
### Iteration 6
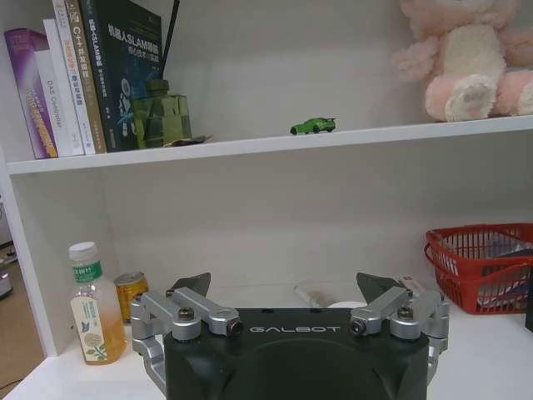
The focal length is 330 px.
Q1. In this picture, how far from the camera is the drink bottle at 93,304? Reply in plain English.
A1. The camera sees the drink bottle at 93,304 at a depth of 525 millimeters.


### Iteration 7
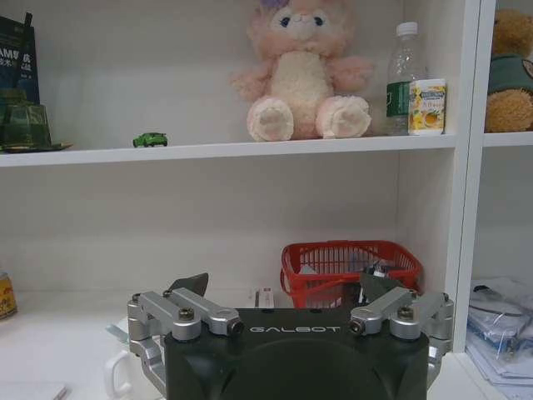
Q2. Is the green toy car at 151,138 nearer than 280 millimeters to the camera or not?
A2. No

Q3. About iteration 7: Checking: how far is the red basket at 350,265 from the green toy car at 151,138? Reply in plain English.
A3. The Euclidean distance from the red basket at 350,265 to the green toy car at 151,138 measures 489 millimeters.

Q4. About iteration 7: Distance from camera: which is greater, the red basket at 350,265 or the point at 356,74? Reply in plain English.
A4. Looking at the red basket at 350,265 and the point at 356,74, the one further back is the red basket at 350,265.

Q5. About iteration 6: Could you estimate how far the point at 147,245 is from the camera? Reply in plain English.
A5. Seen from the camera, the point at 147,245 lies at a depth of 782 millimeters.

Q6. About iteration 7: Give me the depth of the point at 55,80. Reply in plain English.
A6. From the lens, the point at 55,80 is about 714 millimeters away.

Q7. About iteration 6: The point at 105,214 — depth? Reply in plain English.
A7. From where the picture was taken, the point at 105,214 is about 759 millimeters away.

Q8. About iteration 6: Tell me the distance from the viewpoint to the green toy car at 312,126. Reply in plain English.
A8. The distance from the camera to the green toy car at 312,126 is 534 millimeters.

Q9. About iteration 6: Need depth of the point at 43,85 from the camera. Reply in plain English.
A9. Along the camera's viewing axis, the point at 43,85 is 533 millimeters out.

